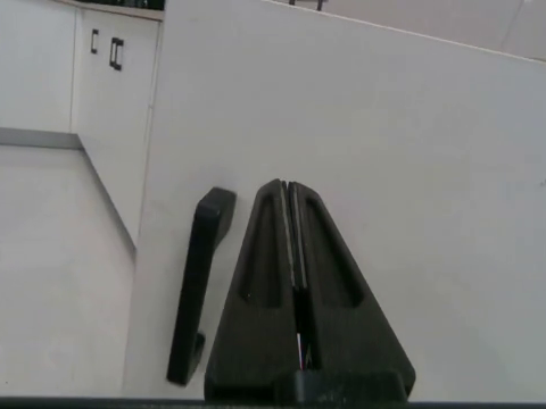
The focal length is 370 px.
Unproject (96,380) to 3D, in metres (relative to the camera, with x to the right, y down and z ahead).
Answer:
(-0.395, 0.393, 0.807)

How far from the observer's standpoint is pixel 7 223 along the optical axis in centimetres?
129.4

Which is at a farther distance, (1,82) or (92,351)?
(1,82)

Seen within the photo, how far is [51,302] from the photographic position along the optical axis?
3.258ft

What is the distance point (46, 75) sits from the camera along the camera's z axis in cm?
172.6

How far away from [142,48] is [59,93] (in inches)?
38.28

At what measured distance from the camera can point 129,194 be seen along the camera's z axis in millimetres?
1235

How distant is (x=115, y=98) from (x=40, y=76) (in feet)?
2.32

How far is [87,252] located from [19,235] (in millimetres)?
240

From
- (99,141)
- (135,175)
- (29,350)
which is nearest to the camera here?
(29,350)

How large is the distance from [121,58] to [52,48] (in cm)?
72.0

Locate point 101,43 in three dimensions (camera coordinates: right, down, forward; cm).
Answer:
(-67.3, -63.4, 142.5)

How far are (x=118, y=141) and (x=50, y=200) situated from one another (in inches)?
19.12

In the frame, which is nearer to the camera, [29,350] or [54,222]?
[29,350]

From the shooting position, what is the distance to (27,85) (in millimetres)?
1714

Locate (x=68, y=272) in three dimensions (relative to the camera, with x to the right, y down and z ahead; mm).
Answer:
(-637, 212, 1130)

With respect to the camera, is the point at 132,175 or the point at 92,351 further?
the point at 132,175

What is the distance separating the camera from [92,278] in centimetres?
113.2

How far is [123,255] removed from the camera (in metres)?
1.29

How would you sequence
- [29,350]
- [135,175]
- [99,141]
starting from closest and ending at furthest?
[29,350], [135,175], [99,141]

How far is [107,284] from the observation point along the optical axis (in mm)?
1121

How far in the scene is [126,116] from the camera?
4.033 ft

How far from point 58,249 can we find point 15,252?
12.4 cm
